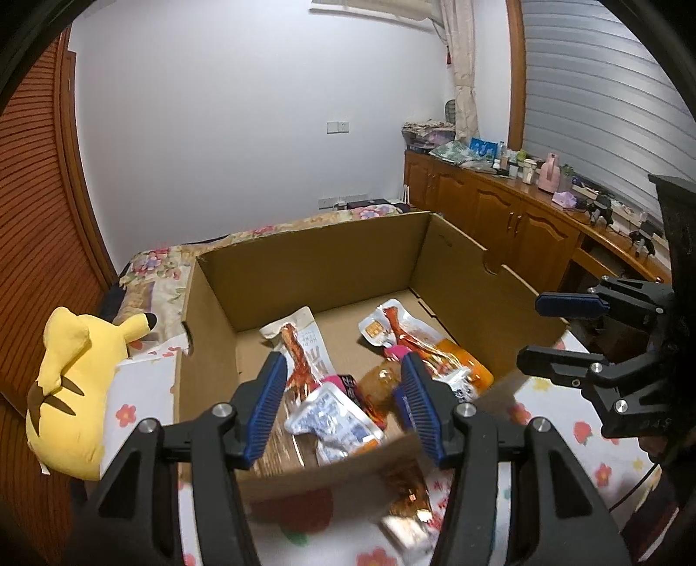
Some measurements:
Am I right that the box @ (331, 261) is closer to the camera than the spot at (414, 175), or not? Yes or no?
yes
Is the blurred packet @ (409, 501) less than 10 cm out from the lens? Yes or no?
no
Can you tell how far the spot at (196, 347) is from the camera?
19.4 cm
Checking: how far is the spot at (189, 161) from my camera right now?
145.3 cm
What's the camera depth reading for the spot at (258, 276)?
30.4 cm
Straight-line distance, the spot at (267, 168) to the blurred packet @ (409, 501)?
197.1 cm
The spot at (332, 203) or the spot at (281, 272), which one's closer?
the spot at (281, 272)
